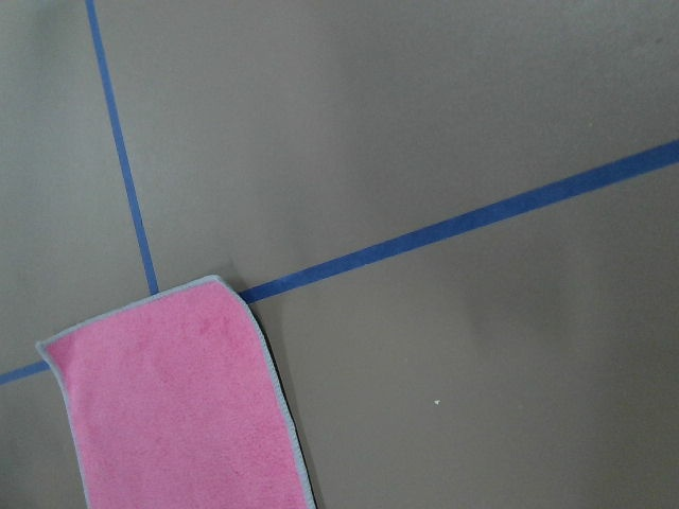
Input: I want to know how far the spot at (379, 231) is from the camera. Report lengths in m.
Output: 0.295
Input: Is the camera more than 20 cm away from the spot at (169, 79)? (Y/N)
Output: Y
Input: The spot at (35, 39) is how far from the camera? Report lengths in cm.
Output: 47.1
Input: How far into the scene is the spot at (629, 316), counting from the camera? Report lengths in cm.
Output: 23.3
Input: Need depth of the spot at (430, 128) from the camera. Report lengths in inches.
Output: 11.0
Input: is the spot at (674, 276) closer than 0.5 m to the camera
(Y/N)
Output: Y
